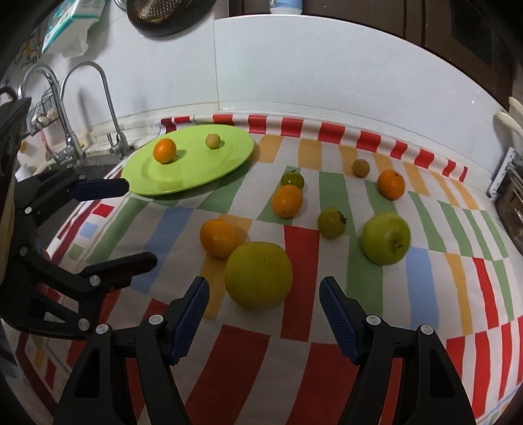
Q1. Quick one: depth of the large yellow fruit seen at (258, 269)? (in m)
A1. ~0.124 m

Q2. When you look at this picture and think about how far things are from the camera, which would you say is nearer, the small orange seen at (391, 183) or the green plate?
A2. The small orange

Q3. For my lab report, what is the width of the large yellow fruit seen at (258, 269)? (in m)
A3. ~0.045 m

